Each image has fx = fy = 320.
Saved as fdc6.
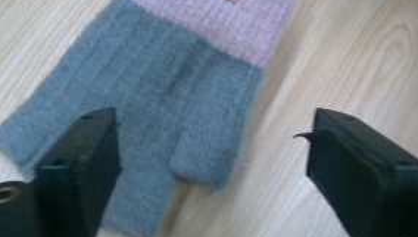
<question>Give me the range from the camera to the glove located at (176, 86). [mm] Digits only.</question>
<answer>155</answer>
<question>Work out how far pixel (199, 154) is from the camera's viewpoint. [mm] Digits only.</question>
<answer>150</answer>
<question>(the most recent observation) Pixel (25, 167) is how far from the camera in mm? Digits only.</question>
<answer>155</answer>
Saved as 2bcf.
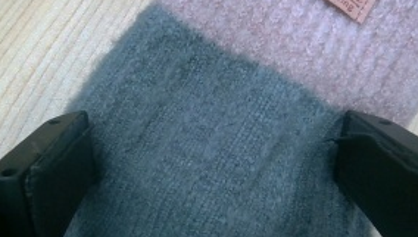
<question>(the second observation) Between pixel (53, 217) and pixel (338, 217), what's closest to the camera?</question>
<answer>pixel (53, 217)</answer>
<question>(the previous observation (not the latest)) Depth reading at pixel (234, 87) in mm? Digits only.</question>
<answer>159</answer>
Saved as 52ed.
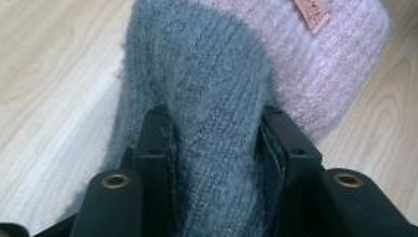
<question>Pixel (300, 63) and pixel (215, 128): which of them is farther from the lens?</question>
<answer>pixel (300, 63)</answer>
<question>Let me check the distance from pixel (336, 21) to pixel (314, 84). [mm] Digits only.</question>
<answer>27</answer>
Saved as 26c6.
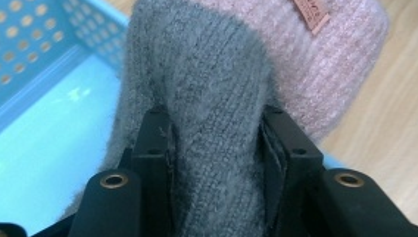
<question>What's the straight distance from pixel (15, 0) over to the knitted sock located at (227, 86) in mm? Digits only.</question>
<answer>230</answer>
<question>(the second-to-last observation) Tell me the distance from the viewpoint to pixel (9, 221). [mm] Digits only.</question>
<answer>187</answer>
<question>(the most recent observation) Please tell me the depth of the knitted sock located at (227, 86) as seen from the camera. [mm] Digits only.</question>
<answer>94</answer>
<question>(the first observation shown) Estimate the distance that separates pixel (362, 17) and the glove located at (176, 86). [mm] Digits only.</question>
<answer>132</answer>
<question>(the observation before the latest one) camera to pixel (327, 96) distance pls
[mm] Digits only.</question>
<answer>125</answer>
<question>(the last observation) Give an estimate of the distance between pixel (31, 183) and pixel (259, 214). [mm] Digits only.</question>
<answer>232</answer>
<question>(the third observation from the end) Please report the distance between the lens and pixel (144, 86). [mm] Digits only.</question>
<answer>95</answer>
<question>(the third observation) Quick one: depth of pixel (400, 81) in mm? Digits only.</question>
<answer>249</answer>
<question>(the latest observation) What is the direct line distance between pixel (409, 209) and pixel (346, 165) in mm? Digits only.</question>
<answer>55</answer>
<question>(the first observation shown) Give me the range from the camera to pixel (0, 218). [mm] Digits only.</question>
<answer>60</answer>
